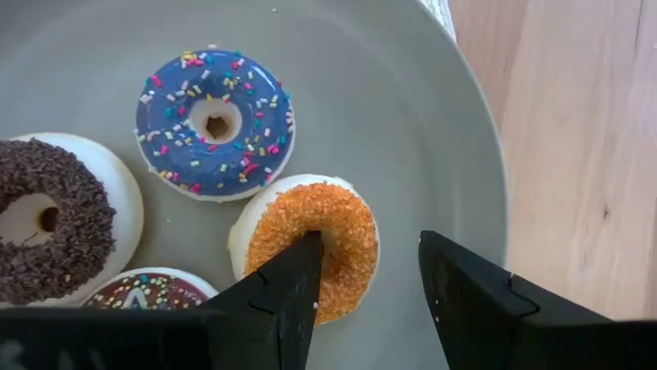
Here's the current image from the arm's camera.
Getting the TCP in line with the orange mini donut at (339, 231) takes 1 cm left and 1 cm up.
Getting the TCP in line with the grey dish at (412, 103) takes 2 cm right and 4 cm up.
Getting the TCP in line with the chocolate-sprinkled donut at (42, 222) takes 9 cm left and 1 cm up.
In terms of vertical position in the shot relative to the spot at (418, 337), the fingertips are further up.
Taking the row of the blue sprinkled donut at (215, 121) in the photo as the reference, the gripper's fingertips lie below it.
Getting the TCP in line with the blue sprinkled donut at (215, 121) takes 5 cm left and 4 cm up.
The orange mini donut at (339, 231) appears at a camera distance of 10 cm.
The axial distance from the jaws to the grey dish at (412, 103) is 4 cm.
